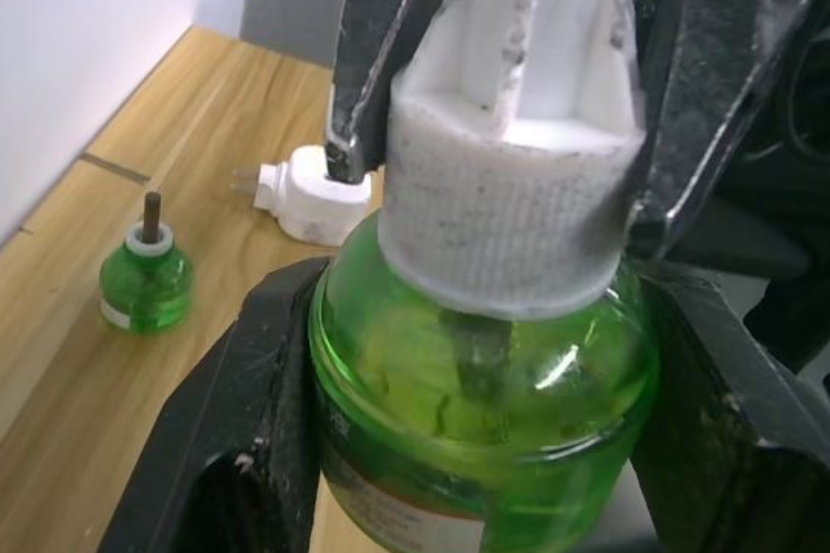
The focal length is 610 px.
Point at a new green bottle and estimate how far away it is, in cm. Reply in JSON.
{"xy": [480, 435], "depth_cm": 6.3}
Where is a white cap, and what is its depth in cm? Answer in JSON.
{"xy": [513, 140], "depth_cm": 5.3}
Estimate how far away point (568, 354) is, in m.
0.064
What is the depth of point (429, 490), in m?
0.065
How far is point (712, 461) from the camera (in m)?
0.061
